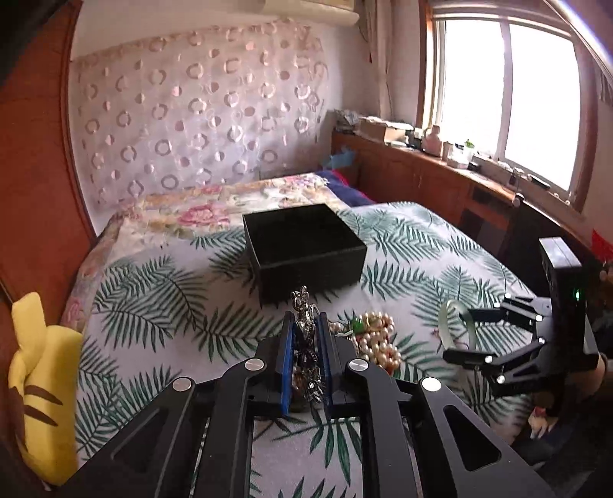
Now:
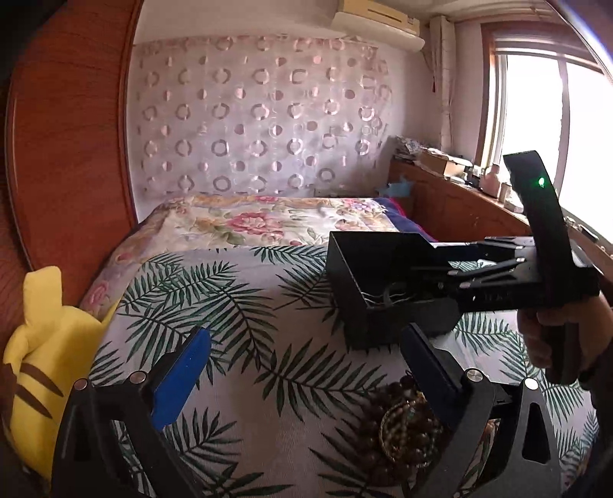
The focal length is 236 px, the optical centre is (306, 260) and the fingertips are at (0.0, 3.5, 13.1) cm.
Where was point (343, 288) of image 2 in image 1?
[251, 259]
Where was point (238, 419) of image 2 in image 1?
[183, 368]
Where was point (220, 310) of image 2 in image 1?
[166, 293]
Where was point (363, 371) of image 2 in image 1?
[273, 320]
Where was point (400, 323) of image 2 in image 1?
[301, 280]
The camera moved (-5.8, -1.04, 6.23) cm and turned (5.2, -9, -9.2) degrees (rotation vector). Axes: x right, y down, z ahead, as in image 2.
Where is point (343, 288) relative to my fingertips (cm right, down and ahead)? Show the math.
Same point in image 1: (251, 259)
Lens distortion: small
Corrected for the turn = (251, 259) rotated by (-5.2, 9, 9.2) degrees = (288, 275)
Disparity in x = 288 - 343 = -55 px
Pixels from centre = 288 - 306 = -18 px
Depth = (focal length * move right - pixels from centre * move ahead) / disparity = (236 * (-5.8) - (-18) * 6.23) / (-55) = (-1368.8 - (-112.14)) / (-55) = -1256.66 / (-55) = 22.8 cm
Right of the camera = (x - centre x) * depth / focal length = (343 - 306) * 22.8 / 236 = 3.6 cm
Down from the camera = (y - centre y) * depth / focal length = (288 - 260) * 22.8 / 236 = 2.7 cm
From the fingertips = (right, down, depth) - fingertips = (3.6, 2.7, 22.8) - (0.0, 3.5, 13.1) = (3.6, -0.8, 9.7) cm
Would the fingertips close on that exact spot? no
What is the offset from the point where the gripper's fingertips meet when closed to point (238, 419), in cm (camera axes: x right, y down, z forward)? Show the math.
Same point in image 1: (183, 368)
Lens distortion: too large to triangulate
Depth by eye ~ 13.9 cm
Right of the camera ~ -4.9 cm
Down from the camera ~ 11.6 cm
From the fingertips = (right, down, depth) - fingertips = (-4.9, 11.6, 13.9) - (0.0, 3.5, 13.1) = (-4.9, 8.1, 0.8) cm
Would the fingertips close on that exact spot? no
